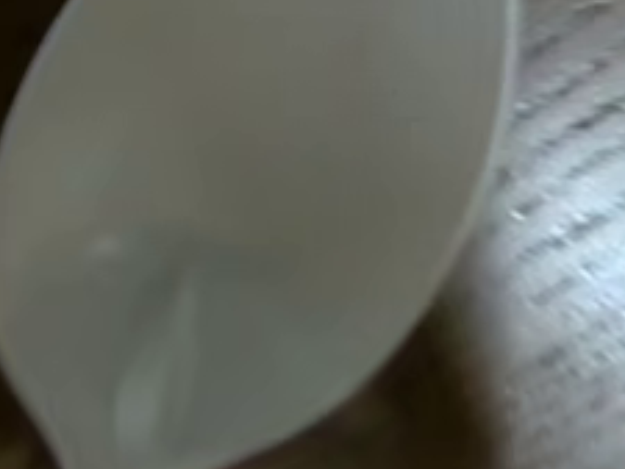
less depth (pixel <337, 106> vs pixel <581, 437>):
Pixel <337, 106>
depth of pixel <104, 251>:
2.7 inches
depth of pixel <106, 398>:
3.1 inches
